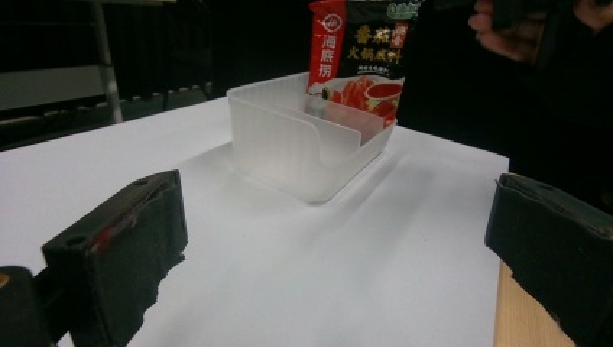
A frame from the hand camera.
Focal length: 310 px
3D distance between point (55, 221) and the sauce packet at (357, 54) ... 0.400 m
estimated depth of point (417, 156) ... 0.485 m
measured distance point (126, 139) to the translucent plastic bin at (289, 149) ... 0.245 m
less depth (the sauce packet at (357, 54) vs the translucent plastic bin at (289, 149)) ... the translucent plastic bin
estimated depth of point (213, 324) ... 0.207 m
